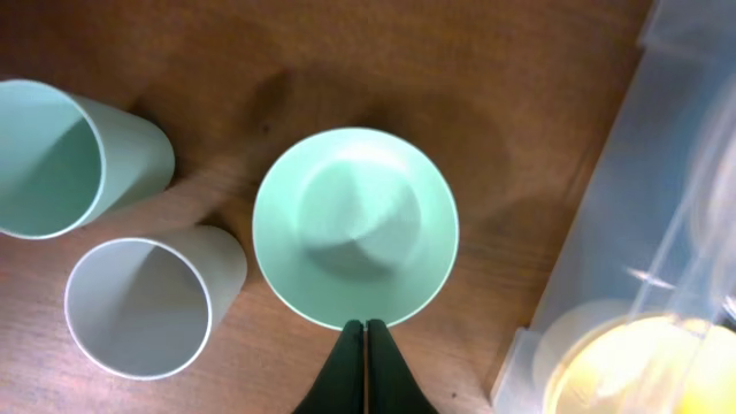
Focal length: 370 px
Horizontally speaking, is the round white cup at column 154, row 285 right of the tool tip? no
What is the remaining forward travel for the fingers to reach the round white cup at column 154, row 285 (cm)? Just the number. 13.0
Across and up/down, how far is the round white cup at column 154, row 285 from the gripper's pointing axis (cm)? left by 14.4 / down by 8.5
